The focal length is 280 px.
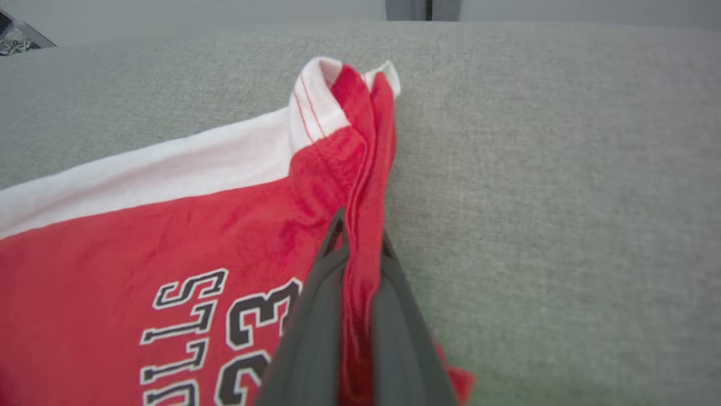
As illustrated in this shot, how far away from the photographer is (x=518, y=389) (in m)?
0.082

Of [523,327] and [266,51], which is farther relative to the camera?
[266,51]

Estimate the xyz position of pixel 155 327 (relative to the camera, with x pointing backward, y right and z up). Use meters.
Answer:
(-0.093, -0.071, -0.045)

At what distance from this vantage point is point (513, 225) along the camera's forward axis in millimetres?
102

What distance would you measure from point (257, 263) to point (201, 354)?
0.033 metres

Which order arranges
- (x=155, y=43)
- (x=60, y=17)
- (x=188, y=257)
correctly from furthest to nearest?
(x=60, y=17) → (x=155, y=43) → (x=188, y=257)

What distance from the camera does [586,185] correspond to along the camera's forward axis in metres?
0.104

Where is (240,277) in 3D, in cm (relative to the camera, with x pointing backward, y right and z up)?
(-9.9, -4.3, -2.8)

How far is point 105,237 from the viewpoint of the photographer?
0.372 ft

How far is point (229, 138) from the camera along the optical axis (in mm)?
131

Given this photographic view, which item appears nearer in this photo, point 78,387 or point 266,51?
point 78,387

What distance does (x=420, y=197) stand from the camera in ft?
0.370

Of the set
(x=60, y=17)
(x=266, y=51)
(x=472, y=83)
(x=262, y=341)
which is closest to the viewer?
(x=262, y=341)

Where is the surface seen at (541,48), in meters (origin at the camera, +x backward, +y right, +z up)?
(-0.144, 0.098, 0.080)

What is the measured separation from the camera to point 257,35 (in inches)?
7.92

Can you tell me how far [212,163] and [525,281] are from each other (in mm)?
139

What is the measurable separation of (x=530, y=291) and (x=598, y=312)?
21 mm

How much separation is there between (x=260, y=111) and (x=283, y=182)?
0.190 feet

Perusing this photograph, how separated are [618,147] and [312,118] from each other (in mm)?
125

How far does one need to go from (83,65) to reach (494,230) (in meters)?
0.343

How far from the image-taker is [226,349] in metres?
0.086

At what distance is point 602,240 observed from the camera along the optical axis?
0.095 metres

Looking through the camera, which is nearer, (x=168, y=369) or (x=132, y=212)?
(x=168, y=369)
